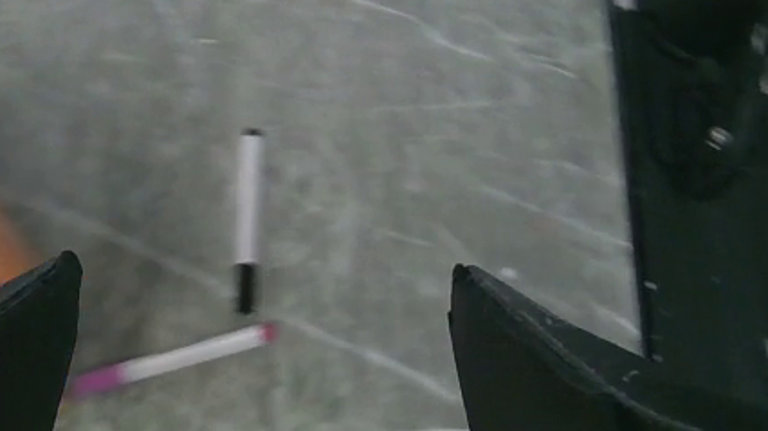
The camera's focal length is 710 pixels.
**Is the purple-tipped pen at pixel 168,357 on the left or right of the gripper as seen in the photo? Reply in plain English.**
To center on the purple-tipped pen at pixel 168,357, the arm must translate left.

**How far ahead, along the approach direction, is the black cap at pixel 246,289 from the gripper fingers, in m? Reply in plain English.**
Counting only the direction the gripper points, the black cap at pixel 246,289 is ahead of the jaw tips by 0.151 metres.

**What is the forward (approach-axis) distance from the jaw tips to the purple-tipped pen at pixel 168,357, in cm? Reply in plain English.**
Depth-wise, along the approach, the purple-tipped pen at pixel 168,357 lies in front of the fingers by 11.2 centimetres.

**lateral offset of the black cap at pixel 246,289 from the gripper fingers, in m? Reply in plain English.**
I need to move sideways to line up with the black cap at pixel 246,289, and the move is 0.024 metres left.

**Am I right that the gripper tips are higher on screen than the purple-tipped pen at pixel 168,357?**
Yes.

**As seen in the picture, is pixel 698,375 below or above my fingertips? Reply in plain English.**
In the picture, pixel 698,375 is below the fingertips.

